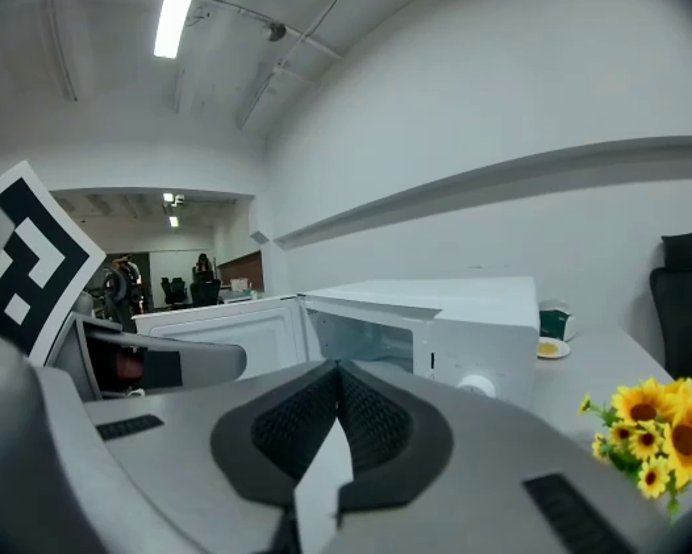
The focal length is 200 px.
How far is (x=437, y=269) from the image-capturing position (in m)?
1.207

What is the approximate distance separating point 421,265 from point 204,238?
5.532 metres

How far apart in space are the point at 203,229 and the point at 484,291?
6067 mm

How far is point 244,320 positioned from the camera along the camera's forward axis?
394 millimetres

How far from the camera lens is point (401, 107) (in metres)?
1.031

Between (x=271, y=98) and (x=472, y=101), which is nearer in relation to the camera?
(x=472, y=101)

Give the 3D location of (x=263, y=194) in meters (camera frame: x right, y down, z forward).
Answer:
(-1.125, -1.130, 2.452)

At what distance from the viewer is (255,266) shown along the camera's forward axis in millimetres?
3040

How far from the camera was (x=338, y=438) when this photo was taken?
1.064 feet

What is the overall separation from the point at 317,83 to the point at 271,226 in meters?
1.815

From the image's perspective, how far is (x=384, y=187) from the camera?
1.240 meters

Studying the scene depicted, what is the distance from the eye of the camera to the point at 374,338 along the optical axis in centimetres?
63.7

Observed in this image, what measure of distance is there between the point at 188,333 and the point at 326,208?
1.525 meters

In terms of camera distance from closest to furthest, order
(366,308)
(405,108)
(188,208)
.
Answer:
(366,308), (405,108), (188,208)

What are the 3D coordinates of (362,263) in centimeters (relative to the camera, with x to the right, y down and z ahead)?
(13.6, -10.8, 163.2)

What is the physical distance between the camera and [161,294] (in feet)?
12.921

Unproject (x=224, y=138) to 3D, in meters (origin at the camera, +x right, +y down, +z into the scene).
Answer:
(-1.625, -1.838, 2.034)

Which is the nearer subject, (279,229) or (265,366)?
(265,366)

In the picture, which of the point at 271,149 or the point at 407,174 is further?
the point at 271,149

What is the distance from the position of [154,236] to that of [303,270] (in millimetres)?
4695

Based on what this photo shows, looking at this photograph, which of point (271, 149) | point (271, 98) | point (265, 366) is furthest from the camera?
point (271, 149)

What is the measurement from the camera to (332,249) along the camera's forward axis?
6.140 feet

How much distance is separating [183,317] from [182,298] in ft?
18.463
